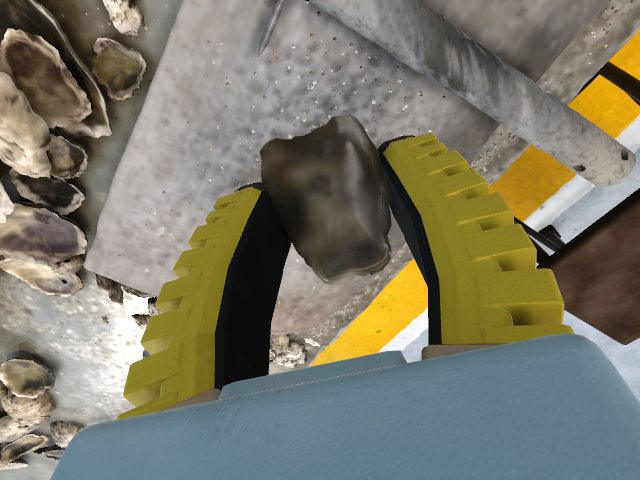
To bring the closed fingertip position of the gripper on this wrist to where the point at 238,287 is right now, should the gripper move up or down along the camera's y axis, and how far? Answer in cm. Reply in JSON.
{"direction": "down", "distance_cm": 2.7}

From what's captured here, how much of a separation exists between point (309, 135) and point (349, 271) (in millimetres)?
57

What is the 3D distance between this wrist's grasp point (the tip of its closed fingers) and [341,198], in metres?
0.005

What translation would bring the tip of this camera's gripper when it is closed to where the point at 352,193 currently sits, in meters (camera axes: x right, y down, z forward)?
(0.008, -0.003, 0.001)

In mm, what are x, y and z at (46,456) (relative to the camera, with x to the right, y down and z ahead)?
(-401, 317, 549)

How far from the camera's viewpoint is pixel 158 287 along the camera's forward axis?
0.946 ft

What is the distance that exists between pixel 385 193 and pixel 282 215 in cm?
3.9

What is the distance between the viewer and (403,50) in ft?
0.559

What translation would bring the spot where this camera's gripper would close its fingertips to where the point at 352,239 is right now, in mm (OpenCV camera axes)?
(9, 14, 11)

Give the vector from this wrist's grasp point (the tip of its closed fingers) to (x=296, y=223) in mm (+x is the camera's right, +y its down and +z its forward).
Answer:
(-13, 8, 5)

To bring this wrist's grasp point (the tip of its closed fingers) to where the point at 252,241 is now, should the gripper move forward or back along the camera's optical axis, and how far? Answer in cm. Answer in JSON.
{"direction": "back", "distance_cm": 2.2}

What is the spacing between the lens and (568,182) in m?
0.758

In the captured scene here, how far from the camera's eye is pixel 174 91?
0.660ft

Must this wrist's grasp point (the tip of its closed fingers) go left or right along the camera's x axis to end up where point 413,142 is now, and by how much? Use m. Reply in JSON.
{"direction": "right", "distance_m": 0.026}

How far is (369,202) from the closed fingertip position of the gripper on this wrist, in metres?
0.014

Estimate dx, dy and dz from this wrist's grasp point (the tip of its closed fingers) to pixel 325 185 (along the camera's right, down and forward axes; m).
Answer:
(-0.002, -0.006, -0.001)

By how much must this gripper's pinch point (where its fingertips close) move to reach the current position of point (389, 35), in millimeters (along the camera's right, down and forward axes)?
(27, -76, 27)

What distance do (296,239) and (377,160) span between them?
0.145 ft

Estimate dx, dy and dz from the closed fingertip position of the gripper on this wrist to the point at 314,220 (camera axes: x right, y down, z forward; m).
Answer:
(-0.006, 0.007, 0.007)

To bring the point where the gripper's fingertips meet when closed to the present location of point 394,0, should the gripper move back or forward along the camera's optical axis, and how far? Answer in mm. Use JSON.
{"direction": "forward", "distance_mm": 19}
